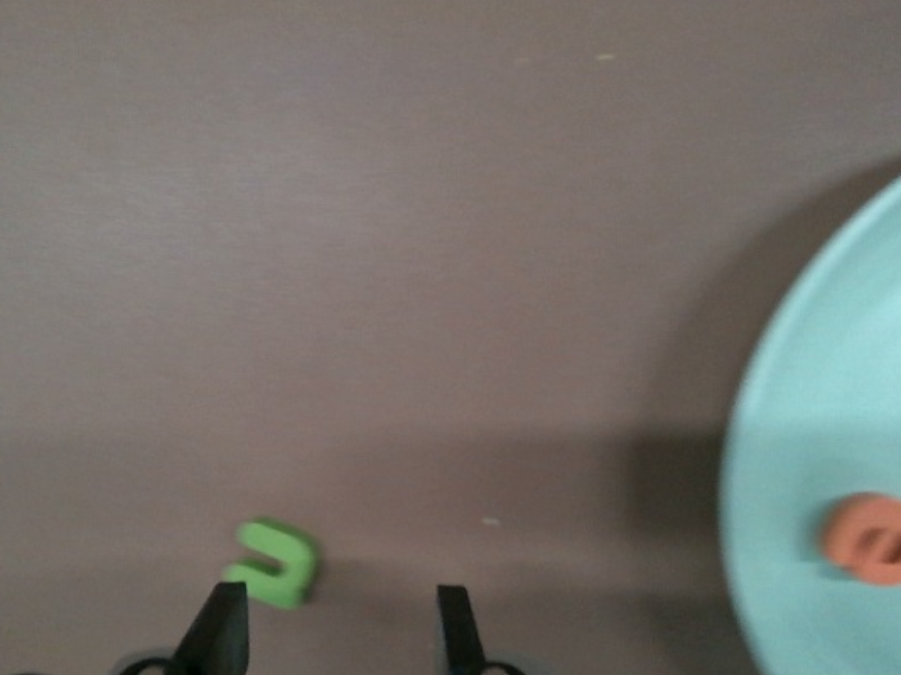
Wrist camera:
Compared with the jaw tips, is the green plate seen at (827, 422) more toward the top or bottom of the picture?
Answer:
The green plate seen at (827, 422) is closer to the top edge than the jaw tips.
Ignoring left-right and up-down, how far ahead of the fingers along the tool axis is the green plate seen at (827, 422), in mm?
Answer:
23 mm or so.
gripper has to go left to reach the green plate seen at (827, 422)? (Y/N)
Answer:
N
